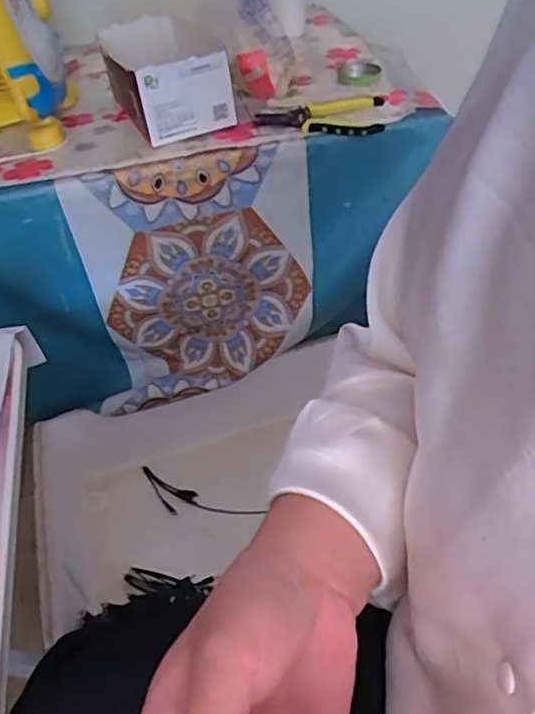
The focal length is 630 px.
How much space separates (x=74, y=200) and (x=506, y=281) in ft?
2.179

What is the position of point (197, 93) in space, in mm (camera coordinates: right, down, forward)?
(-90, -338, 806)

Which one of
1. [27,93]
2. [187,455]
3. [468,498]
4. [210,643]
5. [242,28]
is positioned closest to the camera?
[210,643]

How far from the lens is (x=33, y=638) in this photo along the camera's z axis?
2.990ft

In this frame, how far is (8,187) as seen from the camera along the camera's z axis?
776 millimetres

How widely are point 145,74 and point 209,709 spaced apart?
0.734 metres

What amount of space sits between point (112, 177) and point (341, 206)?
0.322 m

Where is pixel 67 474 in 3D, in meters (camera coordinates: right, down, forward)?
(-0.326, 0.191, 1.007)

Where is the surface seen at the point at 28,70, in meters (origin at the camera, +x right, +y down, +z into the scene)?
(-0.303, -0.362, 0.789)

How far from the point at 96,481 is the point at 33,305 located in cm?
32.8

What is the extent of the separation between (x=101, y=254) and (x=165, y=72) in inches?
9.75

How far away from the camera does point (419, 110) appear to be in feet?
2.730

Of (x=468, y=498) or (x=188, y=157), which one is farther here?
(x=188, y=157)

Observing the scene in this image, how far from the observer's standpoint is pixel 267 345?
0.953 metres

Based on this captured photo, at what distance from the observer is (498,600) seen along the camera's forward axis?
23.3 cm

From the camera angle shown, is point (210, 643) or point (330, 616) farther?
point (330, 616)

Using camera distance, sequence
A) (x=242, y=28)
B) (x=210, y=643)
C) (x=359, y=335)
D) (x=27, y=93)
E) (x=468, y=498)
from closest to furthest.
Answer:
(x=210, y=643) < (x=468, y=498) < (x=359, y=335) < (x=27, y=93) < (x=242, y=28)

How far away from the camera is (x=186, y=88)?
0.799m

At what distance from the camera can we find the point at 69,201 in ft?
2.596

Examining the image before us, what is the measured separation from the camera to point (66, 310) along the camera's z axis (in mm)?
902

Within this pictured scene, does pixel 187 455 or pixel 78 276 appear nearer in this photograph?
pixel 78 276

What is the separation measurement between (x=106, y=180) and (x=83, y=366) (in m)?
0.331

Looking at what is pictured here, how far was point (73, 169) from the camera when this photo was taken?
2.626 feet
